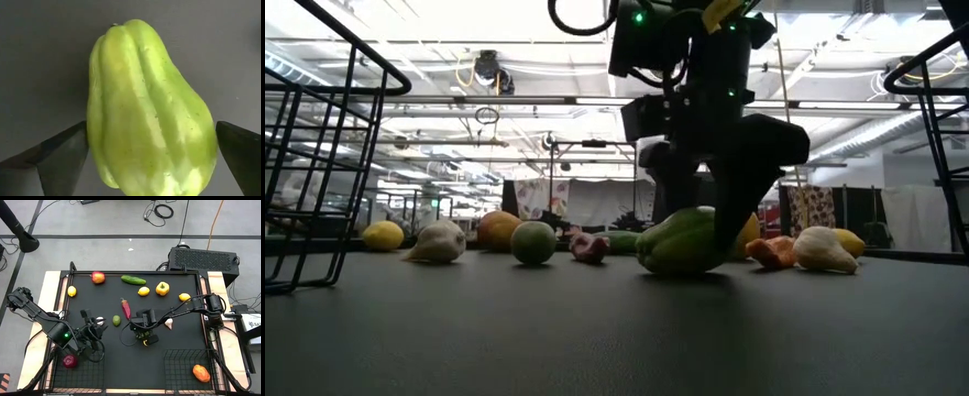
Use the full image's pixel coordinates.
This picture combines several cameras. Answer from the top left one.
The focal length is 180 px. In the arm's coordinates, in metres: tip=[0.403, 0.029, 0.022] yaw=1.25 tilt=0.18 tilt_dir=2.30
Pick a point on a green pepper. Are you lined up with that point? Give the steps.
Green pepper: at (145, 103)
Going straight down, the gripper lands at: (154, 128)
Gap right in the picture ≈ -0.010 m
Gap up in the picture ≈ 0.021 m
Picture right, in the arm's axes = (cos(yaw), sin(yaw)) = (cos(1.25), sin(1.25)) = (0.315, 0.949)
Picture up, in the arm's axes = (-sin(yaw), cos(yaw)) = (-0.949, 0.315)
Move = gap right · picture right + gap up · picture up = -0.010 · (0.315, 0.949) + 0.021 · (-0.949, 0.315) = (-0.023, -0.003) m
Goal = tip + move = (0.403, 0.029) + (-0.023, -0.003) = (0.380, 0.026) m
Distance to move = √((-0.023)² + (-0.003)²) = 0.023 m
Lined up (within 0.02 m)? 0.023 ≥ 0.02, so no
